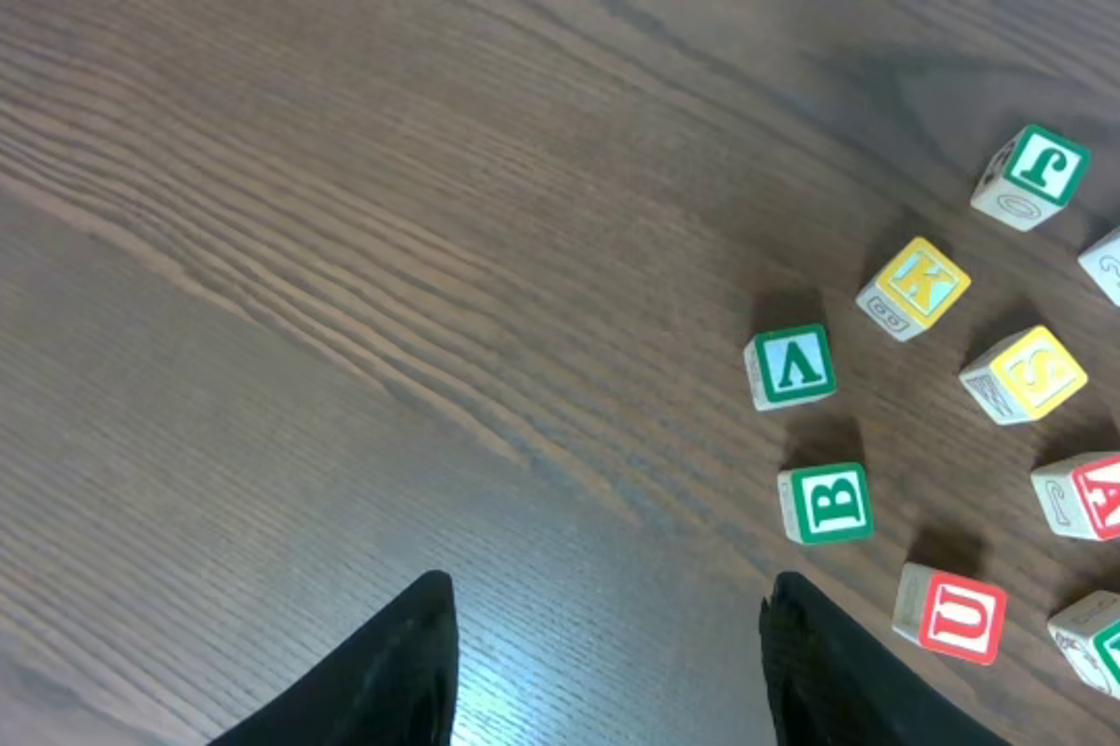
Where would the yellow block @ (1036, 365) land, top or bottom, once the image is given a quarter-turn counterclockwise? top
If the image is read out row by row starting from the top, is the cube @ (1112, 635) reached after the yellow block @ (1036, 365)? yes
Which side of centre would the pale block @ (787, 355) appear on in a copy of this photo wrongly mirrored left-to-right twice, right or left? right
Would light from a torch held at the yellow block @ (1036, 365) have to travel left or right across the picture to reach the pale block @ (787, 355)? left
